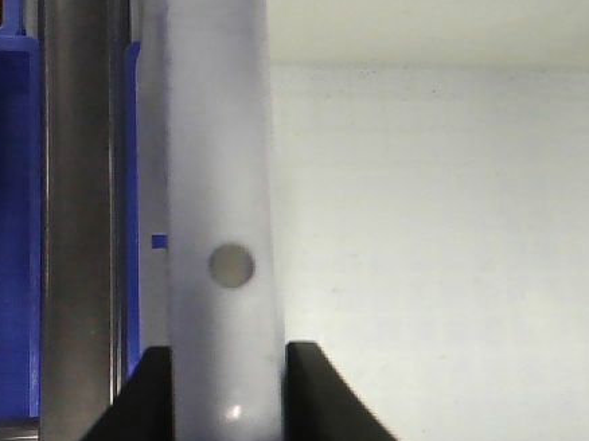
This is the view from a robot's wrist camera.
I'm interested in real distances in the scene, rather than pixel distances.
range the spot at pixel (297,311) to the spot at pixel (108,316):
9 cm
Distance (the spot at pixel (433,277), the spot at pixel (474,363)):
4 cm
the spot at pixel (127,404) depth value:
9 cm
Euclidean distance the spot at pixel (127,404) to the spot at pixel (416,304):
24 cm
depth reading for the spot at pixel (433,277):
32 cm
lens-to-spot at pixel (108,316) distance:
31 cm
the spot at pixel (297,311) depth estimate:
31 cm
